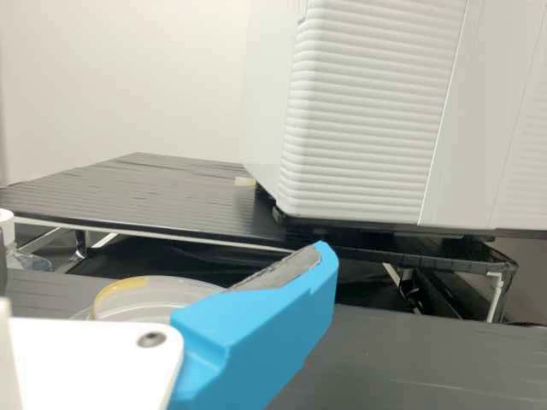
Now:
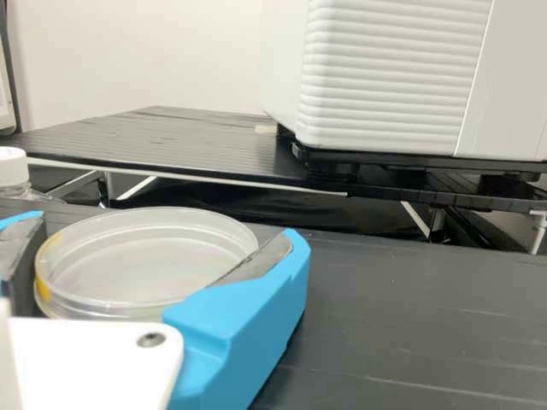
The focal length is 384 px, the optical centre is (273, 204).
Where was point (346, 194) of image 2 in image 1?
hidden
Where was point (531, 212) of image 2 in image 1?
[487, 273]
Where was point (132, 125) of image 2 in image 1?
[115, 177]
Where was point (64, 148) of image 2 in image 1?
[49, 205]
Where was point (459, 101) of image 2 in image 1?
[420, 178]
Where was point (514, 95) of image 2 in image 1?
[468, 174]
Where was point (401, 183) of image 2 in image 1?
[372, 244]
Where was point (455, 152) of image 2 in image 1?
[419, 222]
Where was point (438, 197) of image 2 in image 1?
[406, 259]
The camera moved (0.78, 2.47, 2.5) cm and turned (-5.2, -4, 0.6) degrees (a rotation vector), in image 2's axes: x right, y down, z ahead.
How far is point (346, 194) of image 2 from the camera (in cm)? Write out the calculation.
Same point in image 1: hidden, so can't triangulate
Depth by eye ≈ 37.3 cm
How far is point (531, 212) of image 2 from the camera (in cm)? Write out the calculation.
Same point in image 1: (487, 273)
Lens distortion: small
Corrected for the turn = (487, 273) rotated by (5.2, 4, -0.6) degrees = (521, 237)
Parallax in y = 237 - 212 = 25 px
Pixels from centre = 237 - 204 = 33 px
Depth = (focal length × move down - pixels from centre × move ahead) / parallax = (384 × 2.47 - 33 × 2.5) / 25 = (948.48 - 82.5) / 25 = 865.98 / 25 = 34.6 cm
